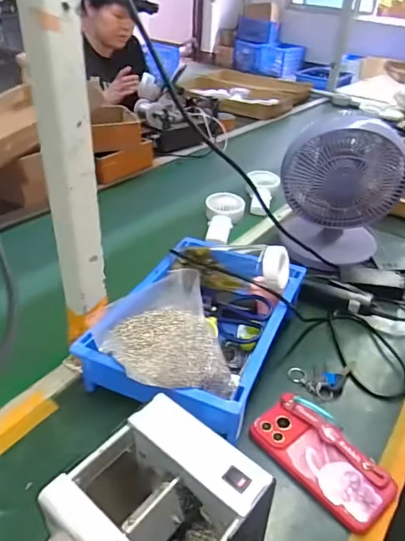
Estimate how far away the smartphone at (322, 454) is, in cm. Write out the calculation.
Edge pixels: (269, 408), (381, 514)
True size parallel to the image plane ~ 17.9 cm
Size in pixels = sqrt((381 - 269)**2 + (514 - 408)**2) = 154 px
Focal length ~ 440 px
Distance = focal length * true size / size in pixels = 440 * 17.9 / 154 = 51.1 cm
